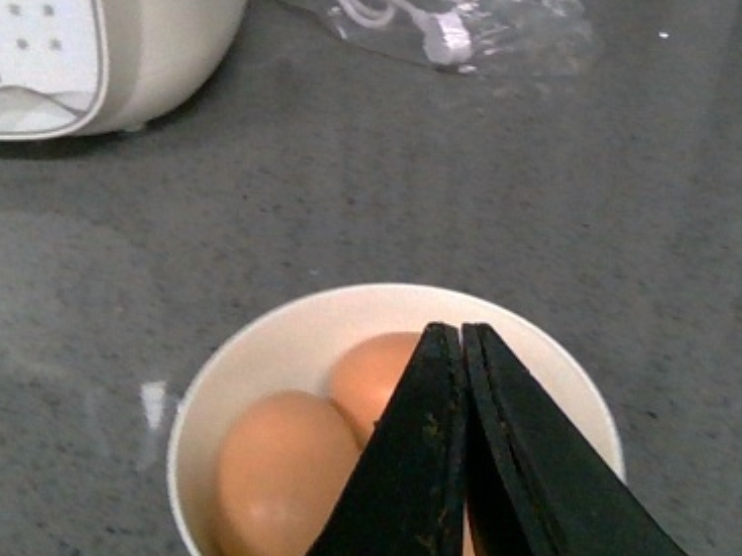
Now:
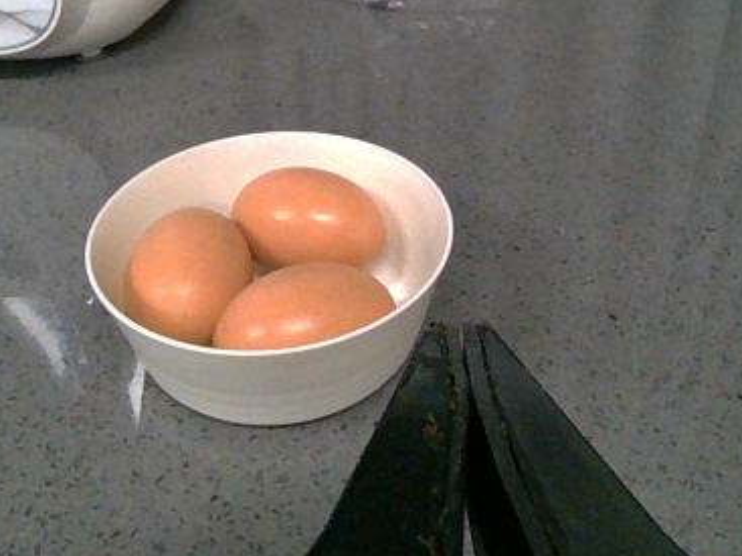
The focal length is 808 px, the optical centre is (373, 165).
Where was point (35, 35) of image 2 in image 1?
[75, 118]
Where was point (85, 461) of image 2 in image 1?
out of view
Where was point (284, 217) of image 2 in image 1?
hidden
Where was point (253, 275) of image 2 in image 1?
hidden
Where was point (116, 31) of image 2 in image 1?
[162, 107]
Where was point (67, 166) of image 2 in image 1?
[117, 285]
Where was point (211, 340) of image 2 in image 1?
out of view
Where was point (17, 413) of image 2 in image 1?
out of view
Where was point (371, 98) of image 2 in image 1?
[454, 194]
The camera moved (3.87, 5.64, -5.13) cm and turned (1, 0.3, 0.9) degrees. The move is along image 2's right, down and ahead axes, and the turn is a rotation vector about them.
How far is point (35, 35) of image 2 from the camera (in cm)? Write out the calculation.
Match in image 1: (75, 118)
Lens distortion: small
With the camera's turn undone = (75, 118) rotated by (-1, -0.3, -0.9) degrees = (70, 137)
Shift in y = 137 - 35 = 102 px
Pixels from centre = 137 - 165 = -28 px
Depth = (focal length * move down - pixels from centre * move ahead) / shift = (808 * 5.64 - (-28) * (-5.13)) / 102 = (4557.12 - 143.64) / 102 = 4413.48 / 102 = 43.3 cm
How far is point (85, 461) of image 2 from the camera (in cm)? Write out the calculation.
Match in image 1: out of view, so can't triangulate
Depth: about 24.1 cm
